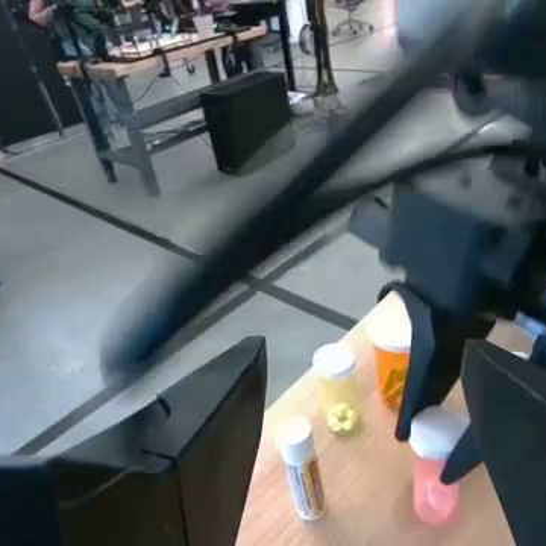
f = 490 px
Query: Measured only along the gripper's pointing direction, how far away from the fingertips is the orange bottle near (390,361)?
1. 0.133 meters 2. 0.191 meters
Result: 2
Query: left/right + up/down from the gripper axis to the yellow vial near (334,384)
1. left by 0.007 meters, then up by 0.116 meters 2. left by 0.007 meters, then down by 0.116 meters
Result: 2
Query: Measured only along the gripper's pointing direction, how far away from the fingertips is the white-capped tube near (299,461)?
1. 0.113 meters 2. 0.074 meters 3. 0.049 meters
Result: 1
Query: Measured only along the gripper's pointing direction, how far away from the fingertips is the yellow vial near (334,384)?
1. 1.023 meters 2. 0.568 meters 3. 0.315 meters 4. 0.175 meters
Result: 4
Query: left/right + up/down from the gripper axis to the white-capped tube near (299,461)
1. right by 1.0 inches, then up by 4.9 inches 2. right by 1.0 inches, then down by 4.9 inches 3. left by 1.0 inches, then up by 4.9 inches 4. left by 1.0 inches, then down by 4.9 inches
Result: 4
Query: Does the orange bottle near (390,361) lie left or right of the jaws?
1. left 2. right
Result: 2
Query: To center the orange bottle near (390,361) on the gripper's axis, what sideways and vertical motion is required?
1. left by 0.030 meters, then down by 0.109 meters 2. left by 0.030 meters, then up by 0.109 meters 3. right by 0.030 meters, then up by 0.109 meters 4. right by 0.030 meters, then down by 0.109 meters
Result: 4
